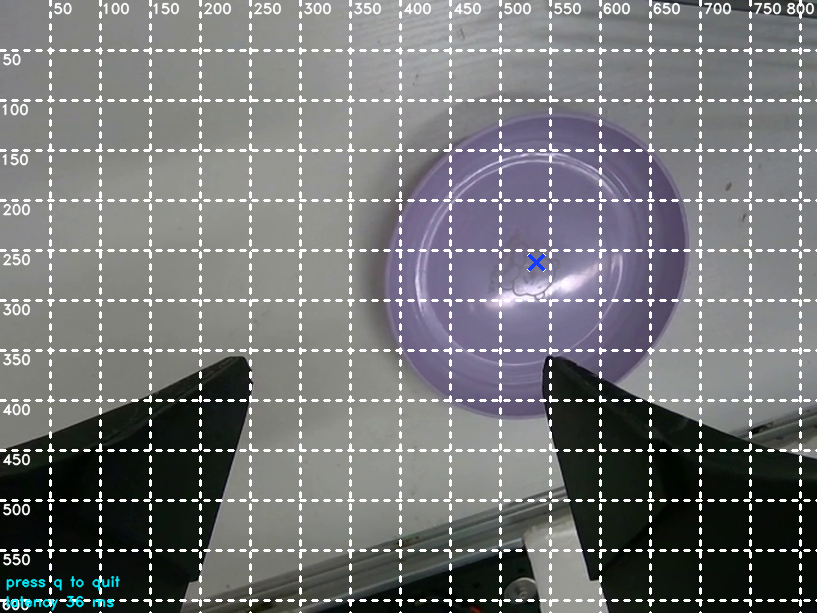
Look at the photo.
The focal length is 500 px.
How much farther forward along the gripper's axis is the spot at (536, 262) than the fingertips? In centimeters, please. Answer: about 15.2 cm
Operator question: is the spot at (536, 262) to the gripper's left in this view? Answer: no
